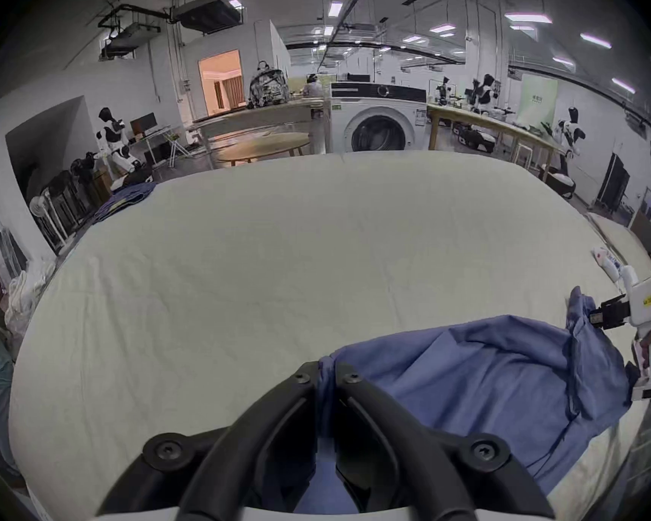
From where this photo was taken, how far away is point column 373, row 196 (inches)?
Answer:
About 18.2 in.
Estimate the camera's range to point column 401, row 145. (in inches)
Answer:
About 47.0 in.
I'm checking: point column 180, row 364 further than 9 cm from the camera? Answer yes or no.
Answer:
Yes.
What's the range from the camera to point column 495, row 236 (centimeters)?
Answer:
About 35.1 cm.
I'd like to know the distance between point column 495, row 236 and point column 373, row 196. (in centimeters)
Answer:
About 27.9 cm.
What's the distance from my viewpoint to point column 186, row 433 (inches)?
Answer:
About 5.6 in.
